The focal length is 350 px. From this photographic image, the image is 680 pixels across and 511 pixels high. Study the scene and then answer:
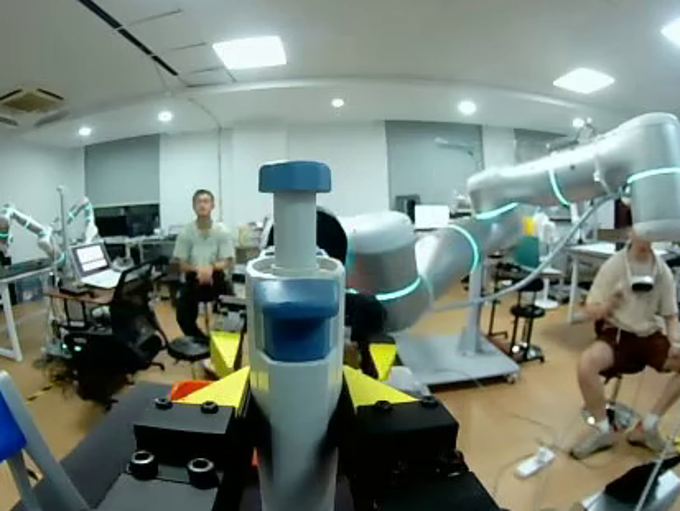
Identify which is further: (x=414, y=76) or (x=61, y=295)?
(x=414, y=76)

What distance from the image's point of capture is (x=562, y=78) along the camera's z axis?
3.072 meters

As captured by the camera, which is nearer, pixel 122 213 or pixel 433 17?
pixel 433 17

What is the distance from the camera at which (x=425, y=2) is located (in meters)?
2.014

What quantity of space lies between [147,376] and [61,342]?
2.845 feet

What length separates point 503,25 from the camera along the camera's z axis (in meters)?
2.205

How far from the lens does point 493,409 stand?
1.828 m

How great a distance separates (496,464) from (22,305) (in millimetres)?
5360

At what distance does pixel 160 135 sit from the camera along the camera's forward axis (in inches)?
197.52

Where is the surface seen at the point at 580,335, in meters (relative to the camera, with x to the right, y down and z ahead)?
(2.387, 0.796, 2.781)

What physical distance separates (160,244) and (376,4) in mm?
4584

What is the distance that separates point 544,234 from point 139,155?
243.85 inches

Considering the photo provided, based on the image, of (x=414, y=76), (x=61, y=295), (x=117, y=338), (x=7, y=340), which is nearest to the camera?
(x=117, y=338)

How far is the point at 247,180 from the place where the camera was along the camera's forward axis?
16.644ft

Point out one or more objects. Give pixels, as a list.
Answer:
- pipette [295,389]

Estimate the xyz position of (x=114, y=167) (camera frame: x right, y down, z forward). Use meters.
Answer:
(-3.892, -1.527, 5.028)

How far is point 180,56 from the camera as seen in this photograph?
2.601m

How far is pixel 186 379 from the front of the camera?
2219 millimetres
